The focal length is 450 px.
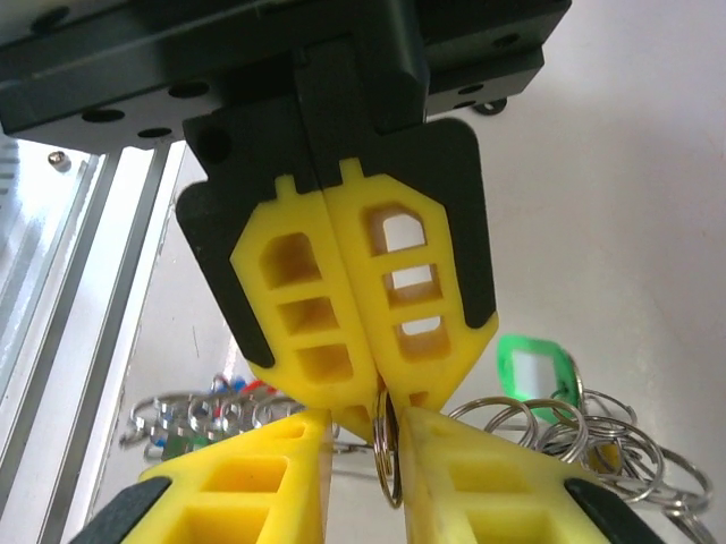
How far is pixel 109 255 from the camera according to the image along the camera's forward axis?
0.784 feet

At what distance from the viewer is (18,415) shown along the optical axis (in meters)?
0.209

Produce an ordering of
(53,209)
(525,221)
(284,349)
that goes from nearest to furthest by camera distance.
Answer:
(284,349), (525,221), (53,209)

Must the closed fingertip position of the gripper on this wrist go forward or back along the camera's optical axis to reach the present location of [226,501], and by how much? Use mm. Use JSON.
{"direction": "back", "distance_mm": 35}

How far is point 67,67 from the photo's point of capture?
6.6cm

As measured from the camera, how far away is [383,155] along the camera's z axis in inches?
2.82

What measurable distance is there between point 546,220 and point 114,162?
24.8 centimetres

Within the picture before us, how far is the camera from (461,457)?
7.1 cm

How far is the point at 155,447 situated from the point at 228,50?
7.38 inches

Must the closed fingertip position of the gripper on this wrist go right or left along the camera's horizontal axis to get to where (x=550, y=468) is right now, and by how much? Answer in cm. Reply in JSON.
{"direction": "right", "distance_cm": 2.7}

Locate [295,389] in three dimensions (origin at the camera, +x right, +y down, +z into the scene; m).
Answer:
(-0.014, 0.024, 0.093)

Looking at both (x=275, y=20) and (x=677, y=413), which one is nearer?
(x=275, y=20)

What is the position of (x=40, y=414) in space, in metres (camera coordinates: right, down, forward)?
(-0.151, 0.067, 0.208)

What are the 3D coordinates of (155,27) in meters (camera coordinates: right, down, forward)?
(-0.029, -0.035, 0.063)

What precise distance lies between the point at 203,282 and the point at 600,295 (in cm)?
19.6

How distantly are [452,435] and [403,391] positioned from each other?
0.053 feet

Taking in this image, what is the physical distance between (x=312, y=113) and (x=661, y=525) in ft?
0.675

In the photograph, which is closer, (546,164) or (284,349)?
(284,349)

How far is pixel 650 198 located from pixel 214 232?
234mm

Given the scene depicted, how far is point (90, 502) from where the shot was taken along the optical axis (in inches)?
7.53

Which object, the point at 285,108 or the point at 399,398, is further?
the point at 399,398

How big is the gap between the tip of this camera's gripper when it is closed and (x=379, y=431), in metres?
0.003

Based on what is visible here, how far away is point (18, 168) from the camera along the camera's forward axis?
263mm

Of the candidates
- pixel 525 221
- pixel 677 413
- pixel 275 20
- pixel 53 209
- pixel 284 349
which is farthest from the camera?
pixel 53 209

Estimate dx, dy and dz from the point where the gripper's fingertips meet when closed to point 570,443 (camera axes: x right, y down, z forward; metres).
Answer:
(0.078, 0.031, 0.073)

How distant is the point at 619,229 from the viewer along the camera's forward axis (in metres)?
0.224

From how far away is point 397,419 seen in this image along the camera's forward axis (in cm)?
9.5
